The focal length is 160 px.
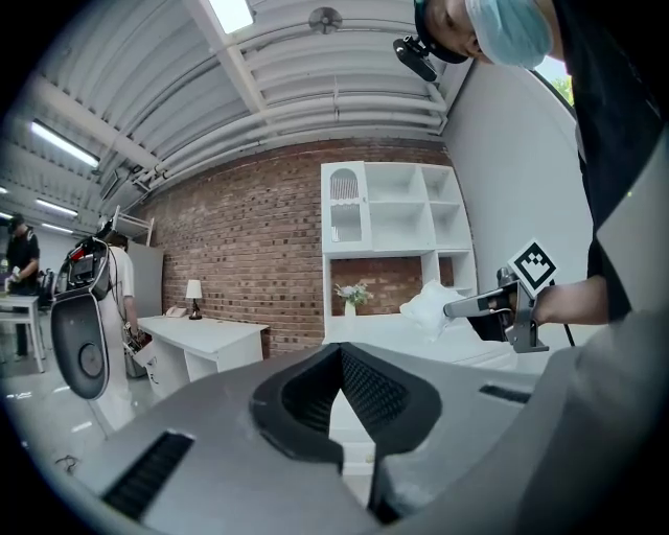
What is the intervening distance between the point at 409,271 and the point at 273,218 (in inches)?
49.91

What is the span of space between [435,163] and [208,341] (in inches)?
96.01

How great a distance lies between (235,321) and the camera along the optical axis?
4.207 ft

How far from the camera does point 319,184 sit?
4.477 feet

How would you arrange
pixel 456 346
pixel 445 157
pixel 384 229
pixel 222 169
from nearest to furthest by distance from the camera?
pixel 456 346 < pixel 384 229 < pixel 445 157 < pixel 222 169

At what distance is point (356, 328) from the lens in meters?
1.061

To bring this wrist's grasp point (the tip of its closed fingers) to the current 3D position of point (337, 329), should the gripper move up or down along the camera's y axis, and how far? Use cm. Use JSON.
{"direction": "down", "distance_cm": 38.8}

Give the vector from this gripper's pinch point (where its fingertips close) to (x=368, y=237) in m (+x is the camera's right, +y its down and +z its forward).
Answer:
(0.188, -0.224, 0.820)

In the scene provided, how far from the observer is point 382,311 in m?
1.187

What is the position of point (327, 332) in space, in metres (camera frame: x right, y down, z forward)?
(-0.051, 0.416, 0.934)

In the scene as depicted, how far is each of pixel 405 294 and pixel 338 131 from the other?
5.457 feet

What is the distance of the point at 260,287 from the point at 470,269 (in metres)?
1.642

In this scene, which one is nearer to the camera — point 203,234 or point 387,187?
point 387,187

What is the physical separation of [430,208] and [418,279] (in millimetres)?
559

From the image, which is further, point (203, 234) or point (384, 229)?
point (203, 234)

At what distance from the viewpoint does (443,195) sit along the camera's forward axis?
1.123m

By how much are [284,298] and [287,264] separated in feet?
0.927

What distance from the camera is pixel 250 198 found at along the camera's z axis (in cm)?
141.6

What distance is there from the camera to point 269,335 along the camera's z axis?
4.079 ft

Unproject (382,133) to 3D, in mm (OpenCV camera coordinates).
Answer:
(494, -1426, 1360)

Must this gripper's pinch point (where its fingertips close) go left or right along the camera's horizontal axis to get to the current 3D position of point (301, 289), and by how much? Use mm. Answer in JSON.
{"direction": "left", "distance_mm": 289}

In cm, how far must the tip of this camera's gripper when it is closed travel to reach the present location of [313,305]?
118.0

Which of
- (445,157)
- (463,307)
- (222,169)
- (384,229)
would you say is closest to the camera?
(463,307)

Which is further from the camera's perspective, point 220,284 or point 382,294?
point 220,284

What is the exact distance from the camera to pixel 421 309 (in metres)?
0.280

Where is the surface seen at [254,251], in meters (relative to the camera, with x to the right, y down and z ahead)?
(-0.740, -0.134, 1.341)

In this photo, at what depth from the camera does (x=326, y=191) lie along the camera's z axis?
3.255ft
